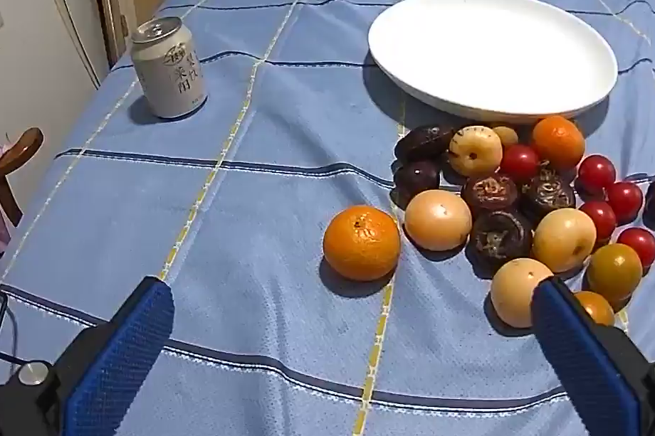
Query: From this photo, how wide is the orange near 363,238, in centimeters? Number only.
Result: 5
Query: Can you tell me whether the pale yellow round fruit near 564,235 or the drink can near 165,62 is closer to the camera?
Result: pale yellow round fruit
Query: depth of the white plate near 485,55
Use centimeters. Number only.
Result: 44
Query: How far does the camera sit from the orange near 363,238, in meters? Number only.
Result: 0.25
